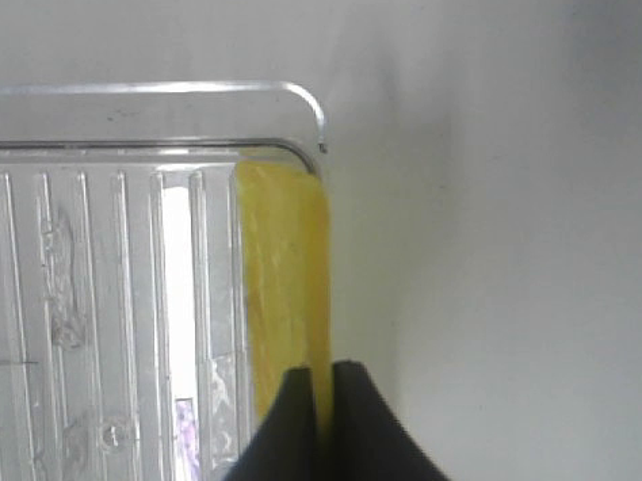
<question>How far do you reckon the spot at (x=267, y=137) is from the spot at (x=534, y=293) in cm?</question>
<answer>8.4</answer>
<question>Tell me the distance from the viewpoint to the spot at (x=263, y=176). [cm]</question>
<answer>18.4</answer>
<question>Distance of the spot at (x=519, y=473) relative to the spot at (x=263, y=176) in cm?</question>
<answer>11.1</answer>
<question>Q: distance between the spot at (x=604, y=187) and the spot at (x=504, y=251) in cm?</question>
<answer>3.0</answer>
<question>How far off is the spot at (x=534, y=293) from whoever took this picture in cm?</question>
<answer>18.6</answer>
